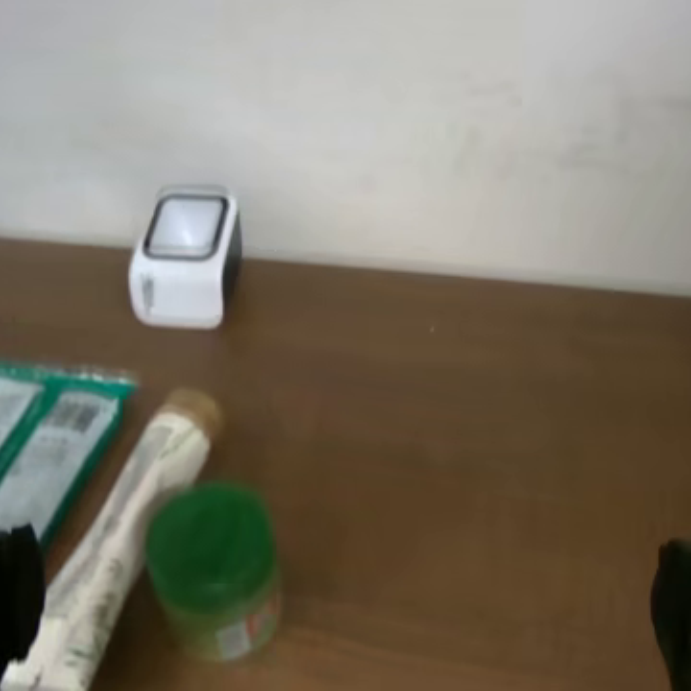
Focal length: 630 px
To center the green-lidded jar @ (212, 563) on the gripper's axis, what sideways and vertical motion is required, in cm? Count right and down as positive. [-6.2, 15.9]
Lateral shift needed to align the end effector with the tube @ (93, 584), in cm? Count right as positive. -13.5
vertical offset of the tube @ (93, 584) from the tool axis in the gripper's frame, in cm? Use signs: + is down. 19.5
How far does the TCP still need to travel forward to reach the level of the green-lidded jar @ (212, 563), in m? 0.166
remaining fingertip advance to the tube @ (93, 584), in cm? 18.6
